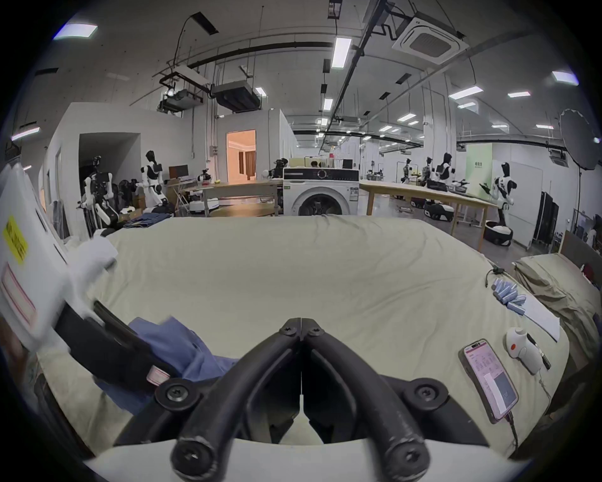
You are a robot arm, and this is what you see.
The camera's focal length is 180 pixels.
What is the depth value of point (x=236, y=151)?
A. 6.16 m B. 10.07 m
A
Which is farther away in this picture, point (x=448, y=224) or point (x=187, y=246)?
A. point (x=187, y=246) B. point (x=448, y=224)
B
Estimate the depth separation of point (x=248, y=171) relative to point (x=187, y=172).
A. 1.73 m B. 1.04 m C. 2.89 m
A
